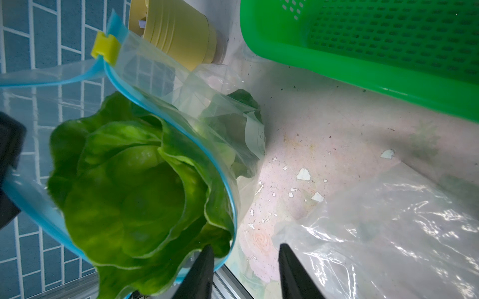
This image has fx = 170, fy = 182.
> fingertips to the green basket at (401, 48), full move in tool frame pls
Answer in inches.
6.5 to the right, 4.0 up, 5.6 forward
